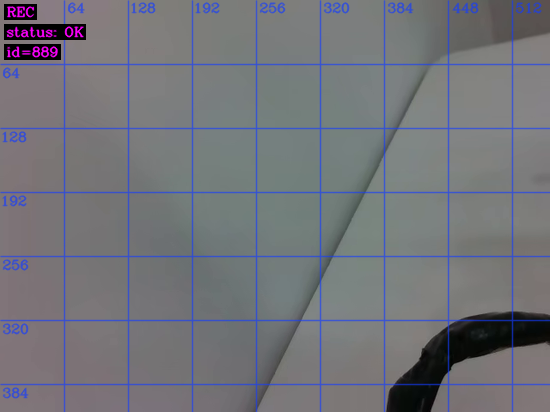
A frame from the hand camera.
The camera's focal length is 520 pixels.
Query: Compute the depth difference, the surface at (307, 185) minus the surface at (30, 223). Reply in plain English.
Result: My estimate is 221mm.
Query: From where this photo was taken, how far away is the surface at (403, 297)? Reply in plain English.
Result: Estimated at 471mm.
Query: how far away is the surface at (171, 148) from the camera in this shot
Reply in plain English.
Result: That's 390mm.
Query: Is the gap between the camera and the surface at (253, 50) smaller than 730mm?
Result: Yes
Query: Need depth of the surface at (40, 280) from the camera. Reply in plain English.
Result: Depth: 314mm.
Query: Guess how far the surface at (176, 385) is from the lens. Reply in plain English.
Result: The depth is 400mm.
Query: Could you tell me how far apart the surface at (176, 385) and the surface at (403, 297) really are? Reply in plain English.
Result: About 210mm, straight-line.
